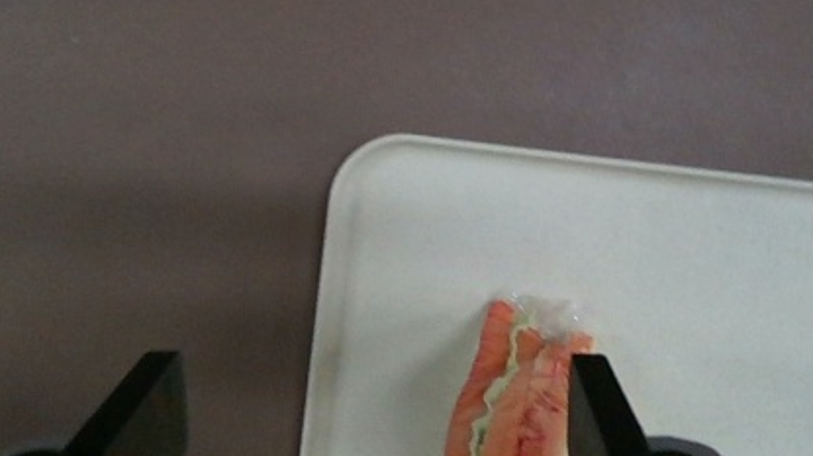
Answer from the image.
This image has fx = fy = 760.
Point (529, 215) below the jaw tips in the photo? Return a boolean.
false

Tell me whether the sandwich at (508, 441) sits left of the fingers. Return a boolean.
false

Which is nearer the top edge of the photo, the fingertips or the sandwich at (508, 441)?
the fingertips

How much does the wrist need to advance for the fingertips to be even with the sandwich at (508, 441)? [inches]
4.1 inches

